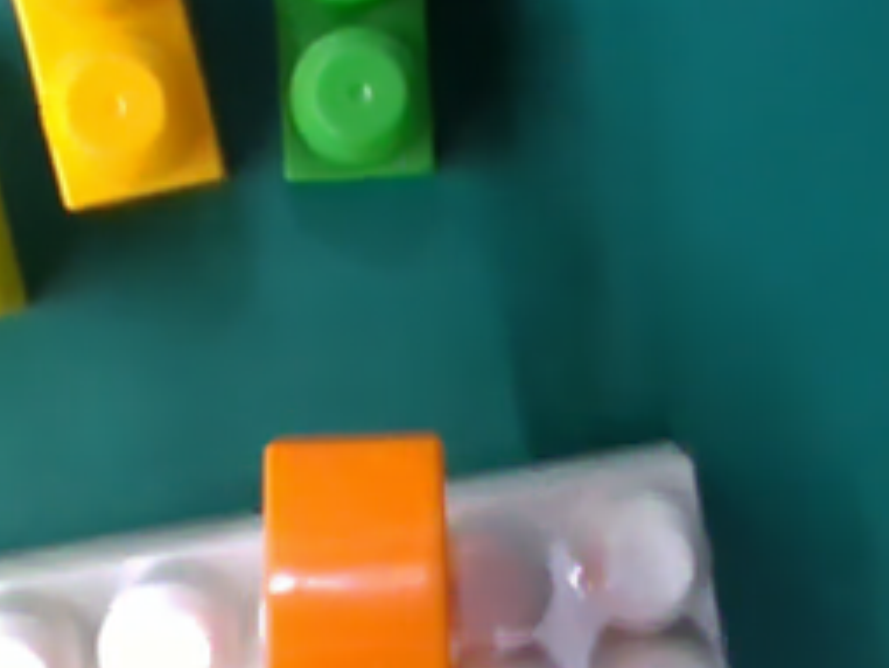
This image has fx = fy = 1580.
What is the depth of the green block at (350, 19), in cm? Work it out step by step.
True size ~ 3.0 cm
Endpoints: (279, 24), (425, 15)
Size in the image = sqrt((425 - 279)**2 + (24 - 15)**2) = 146 px
Distance = focal length * true size / size in the image = 1580 * 3.0 / 146 = 32.5 cm
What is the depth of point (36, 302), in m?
0.344
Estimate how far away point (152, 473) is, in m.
0.348
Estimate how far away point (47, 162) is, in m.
0.341
